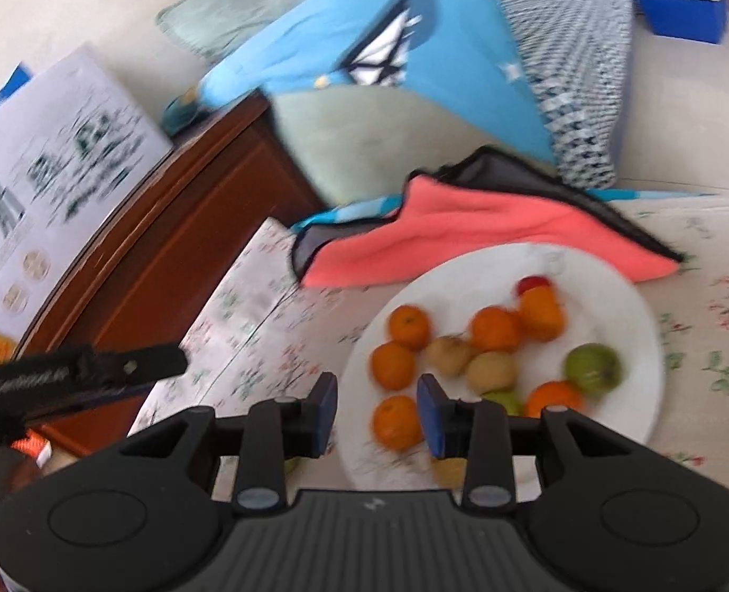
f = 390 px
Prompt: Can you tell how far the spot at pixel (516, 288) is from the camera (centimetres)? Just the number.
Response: 24.5

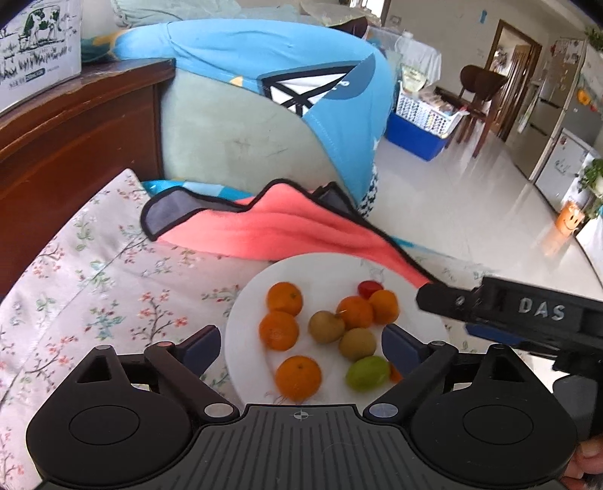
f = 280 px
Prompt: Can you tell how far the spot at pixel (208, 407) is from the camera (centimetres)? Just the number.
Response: 6.1

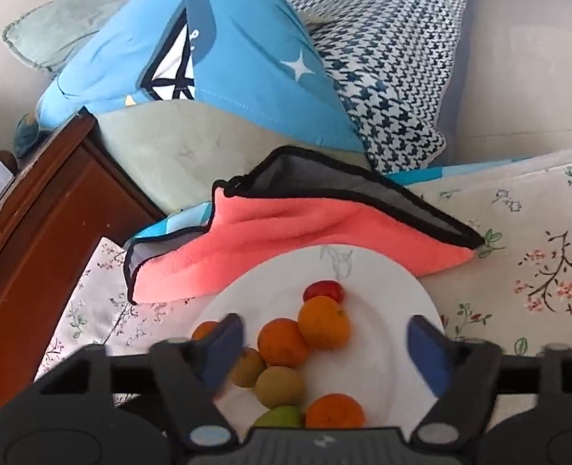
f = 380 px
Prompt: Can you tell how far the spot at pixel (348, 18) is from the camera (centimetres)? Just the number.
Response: 48.8

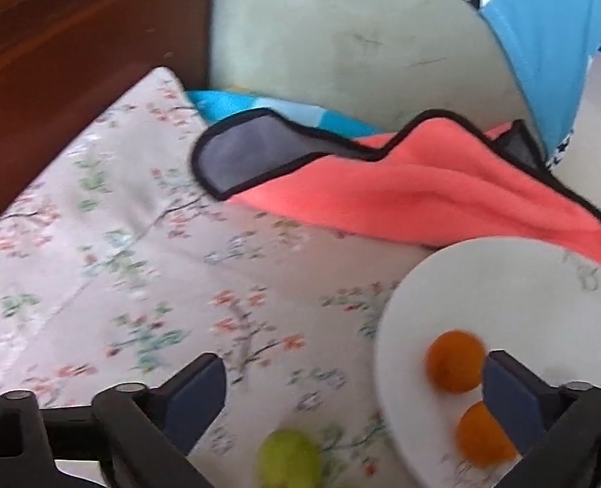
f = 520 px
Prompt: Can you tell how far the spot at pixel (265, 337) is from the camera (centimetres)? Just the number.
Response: 27.2

